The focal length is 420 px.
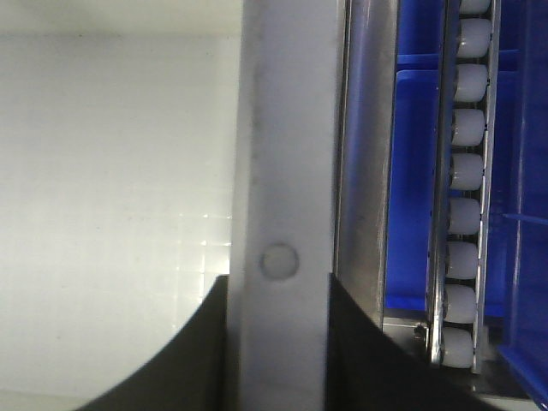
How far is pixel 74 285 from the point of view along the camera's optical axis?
292 millimetres

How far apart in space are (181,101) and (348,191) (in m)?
0.136

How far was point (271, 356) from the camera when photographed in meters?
0.076

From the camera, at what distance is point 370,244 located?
0.314 metres

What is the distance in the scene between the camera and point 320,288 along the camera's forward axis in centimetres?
8.2

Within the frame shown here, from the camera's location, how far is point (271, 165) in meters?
0.087

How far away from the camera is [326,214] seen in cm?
8.4

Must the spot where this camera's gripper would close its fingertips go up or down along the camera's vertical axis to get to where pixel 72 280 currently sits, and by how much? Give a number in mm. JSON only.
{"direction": "down", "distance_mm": 30}

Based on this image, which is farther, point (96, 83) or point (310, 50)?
point (96, 83)

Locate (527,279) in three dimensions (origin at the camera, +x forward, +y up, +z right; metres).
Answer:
(0.319, -0.065, 0.188)

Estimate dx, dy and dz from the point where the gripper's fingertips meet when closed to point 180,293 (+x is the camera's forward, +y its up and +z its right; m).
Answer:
(0.177, -0.041, -0.065)

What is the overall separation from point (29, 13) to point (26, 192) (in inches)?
4.91

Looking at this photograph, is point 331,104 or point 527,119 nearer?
point 331,104

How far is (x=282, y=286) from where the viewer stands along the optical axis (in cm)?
8.3

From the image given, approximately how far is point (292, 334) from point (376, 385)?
1.6 cm

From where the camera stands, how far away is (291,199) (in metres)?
0.085

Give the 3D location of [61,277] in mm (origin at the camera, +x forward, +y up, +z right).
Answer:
(293, -59, -145)

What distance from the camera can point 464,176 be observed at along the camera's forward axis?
33.4 cm

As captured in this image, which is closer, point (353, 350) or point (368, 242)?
point (353, 350)

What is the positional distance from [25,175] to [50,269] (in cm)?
7.2

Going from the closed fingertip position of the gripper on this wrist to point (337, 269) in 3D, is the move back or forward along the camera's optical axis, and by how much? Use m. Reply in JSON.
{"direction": "forward", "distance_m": 0.183}

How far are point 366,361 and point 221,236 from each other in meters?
0.235

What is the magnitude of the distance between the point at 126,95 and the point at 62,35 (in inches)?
2.84

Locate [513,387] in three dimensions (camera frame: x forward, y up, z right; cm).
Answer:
(31.8, -14.5, 17.8)

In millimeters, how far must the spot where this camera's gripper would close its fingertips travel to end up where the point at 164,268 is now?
194
